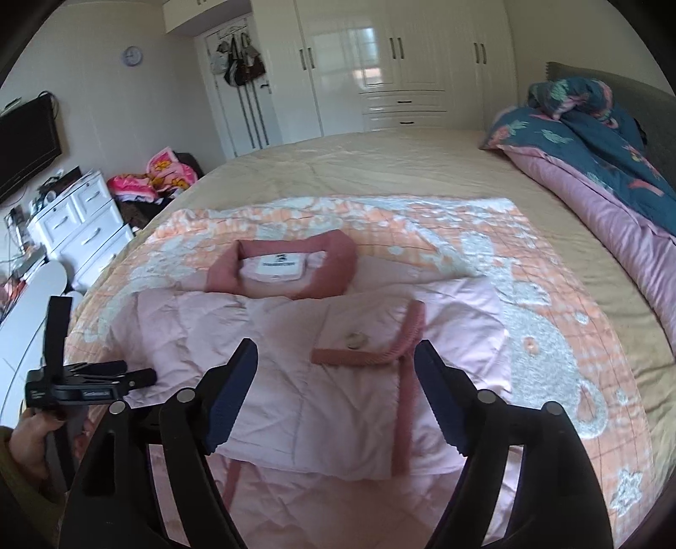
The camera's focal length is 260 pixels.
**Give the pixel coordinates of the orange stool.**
No orange stool visible.

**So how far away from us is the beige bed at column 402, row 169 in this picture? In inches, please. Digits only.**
29.6

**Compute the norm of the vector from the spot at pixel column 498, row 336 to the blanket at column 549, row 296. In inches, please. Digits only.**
7.0

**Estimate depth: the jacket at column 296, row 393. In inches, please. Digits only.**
7.6

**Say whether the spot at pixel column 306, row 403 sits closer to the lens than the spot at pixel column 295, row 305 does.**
Yes.

